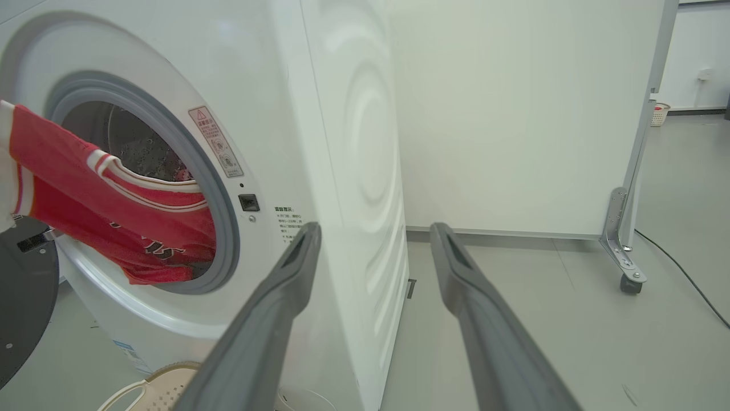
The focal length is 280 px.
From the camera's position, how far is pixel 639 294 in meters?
0.73

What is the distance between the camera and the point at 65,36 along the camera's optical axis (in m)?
0.30

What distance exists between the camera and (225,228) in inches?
14.59

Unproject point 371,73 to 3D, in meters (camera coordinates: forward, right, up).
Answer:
(0.468, 0.022, 0.260)

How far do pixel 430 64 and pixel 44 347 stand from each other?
1.50 m

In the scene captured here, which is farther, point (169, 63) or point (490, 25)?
point (490, 25)

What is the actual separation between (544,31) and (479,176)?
0.40 meters

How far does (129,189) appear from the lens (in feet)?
1.03

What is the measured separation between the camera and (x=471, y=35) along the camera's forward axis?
718 mm

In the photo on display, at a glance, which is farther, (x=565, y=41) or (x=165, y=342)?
(x=565, y=41)

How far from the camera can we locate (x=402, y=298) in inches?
32.17

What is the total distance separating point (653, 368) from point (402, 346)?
54.6cm

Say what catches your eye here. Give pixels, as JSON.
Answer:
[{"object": "washing machine door", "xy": [25, 302]}]

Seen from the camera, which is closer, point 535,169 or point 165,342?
point 165,342

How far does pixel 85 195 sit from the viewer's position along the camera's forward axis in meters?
0.31

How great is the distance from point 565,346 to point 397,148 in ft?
2.05

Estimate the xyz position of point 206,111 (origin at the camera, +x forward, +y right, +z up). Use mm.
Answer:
(297, -162, 125)

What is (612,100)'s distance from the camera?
68.8 centimetres
